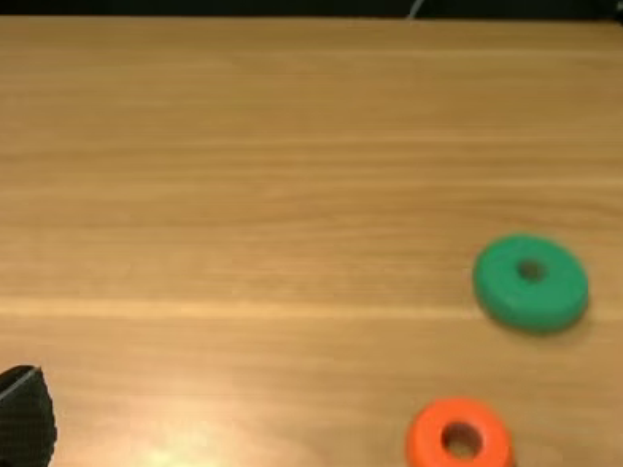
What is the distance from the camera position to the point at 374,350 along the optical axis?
30.8 centimetres

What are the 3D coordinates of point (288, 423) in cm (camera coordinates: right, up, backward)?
(-1.0, -8.3, -28.1)

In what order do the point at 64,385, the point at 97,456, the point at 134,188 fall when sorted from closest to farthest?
the point at 97,456 < the point at 64,385 < the point at 134,188

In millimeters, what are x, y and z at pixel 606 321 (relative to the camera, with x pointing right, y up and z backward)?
(152, -45, -316)

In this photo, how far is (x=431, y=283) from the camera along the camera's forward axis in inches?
13.30

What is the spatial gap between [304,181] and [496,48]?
0.814 ft

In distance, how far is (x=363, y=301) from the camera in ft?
1.08

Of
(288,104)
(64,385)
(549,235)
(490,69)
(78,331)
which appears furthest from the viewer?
(490,69)

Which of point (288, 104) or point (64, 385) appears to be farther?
point (288, 104)

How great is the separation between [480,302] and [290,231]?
11.7cm

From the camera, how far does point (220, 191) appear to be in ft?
1.30

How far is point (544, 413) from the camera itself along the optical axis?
28.0cm

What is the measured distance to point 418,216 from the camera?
1.234 ft

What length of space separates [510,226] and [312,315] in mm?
134

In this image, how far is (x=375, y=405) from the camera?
0.29m

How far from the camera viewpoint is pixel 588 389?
0.944 ft

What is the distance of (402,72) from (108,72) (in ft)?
0.79

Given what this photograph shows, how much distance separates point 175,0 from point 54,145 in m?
0.28

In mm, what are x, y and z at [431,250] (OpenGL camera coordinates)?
(69, -9, -356)

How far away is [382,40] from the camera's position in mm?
543

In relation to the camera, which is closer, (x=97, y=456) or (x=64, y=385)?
(x=97, y=456)

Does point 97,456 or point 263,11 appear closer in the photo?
point 97,456

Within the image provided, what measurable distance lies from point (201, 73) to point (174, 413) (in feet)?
1.00
